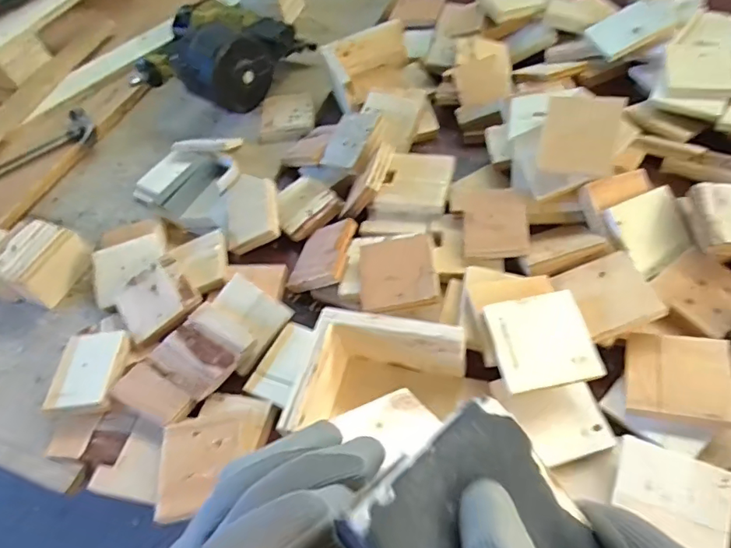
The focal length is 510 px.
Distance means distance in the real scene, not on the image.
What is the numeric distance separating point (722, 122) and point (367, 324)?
20.25 inches

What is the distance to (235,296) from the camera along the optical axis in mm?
612

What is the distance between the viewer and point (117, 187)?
824 mm

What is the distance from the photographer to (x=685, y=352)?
470 mm

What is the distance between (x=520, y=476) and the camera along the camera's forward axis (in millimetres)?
184

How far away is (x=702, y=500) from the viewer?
0.408 metres

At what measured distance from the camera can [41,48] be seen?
3.160 ft

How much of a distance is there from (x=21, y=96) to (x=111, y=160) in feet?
0.722

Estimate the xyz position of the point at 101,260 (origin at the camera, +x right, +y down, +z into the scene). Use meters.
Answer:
(-0.339, -0.018, 0.679)

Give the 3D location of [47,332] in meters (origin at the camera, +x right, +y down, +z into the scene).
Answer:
(-0.396, 0.074, 0.664)

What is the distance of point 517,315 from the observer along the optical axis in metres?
0.483

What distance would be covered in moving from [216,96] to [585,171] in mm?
576

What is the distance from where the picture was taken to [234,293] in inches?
24.18

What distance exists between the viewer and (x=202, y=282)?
0.633 m

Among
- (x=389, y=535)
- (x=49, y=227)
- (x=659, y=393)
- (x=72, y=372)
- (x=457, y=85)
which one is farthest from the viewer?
(x=457, y=85)

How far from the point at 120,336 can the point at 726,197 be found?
0.698 meters

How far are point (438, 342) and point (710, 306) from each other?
288 mm

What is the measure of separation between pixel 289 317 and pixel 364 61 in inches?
18.54

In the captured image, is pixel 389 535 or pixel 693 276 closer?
pixel 389 535

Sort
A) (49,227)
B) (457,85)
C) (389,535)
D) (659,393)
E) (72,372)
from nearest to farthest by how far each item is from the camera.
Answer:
(389,535)
(659,393)
(72,372)
(49,227)
(457,85)

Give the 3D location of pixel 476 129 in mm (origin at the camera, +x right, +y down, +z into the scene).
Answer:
(164, -212, 738)

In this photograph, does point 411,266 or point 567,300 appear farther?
point 411,266

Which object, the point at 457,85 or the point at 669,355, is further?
the point at 457,85
